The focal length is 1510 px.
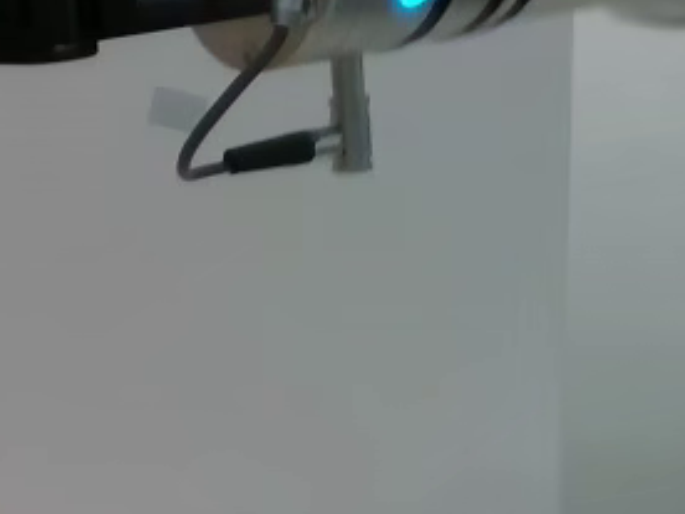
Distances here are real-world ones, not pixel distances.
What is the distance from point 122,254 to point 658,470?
1.92 m

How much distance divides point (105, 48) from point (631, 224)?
185.5 centimetres

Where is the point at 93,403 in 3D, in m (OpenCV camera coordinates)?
(-0.135, 0.079, 0.807)

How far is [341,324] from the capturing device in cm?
78.8

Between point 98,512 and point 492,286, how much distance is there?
0.803ft

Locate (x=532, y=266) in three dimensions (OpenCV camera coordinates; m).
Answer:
(0.096, 0.005, 0.776)

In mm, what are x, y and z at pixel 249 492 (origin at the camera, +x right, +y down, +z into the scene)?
(-49, 126, 798)

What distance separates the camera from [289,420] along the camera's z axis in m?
0.79

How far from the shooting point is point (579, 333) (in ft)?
8.47

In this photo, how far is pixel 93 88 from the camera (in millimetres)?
801

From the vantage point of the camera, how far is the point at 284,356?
0.79 metres

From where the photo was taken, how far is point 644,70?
2533 millimetres

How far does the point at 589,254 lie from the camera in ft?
8.43

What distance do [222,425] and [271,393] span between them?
1.27 inches

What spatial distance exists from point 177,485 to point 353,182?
0.19 meters

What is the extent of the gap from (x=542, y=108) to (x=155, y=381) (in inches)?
9.68

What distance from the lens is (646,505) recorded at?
8.444ft

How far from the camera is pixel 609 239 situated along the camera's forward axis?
8.407 ft
